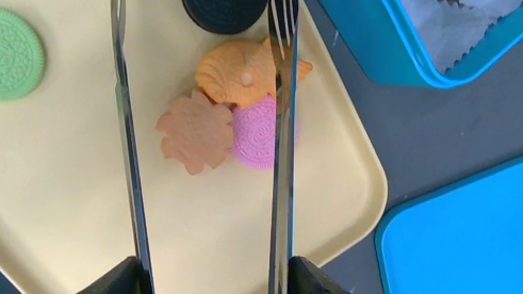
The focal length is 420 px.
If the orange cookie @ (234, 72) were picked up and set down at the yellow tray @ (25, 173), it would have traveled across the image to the left.
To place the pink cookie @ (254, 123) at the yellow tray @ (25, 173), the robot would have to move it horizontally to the left in the image.
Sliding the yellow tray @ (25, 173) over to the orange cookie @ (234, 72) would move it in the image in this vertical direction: up.
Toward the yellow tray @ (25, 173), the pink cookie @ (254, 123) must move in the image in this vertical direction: down.
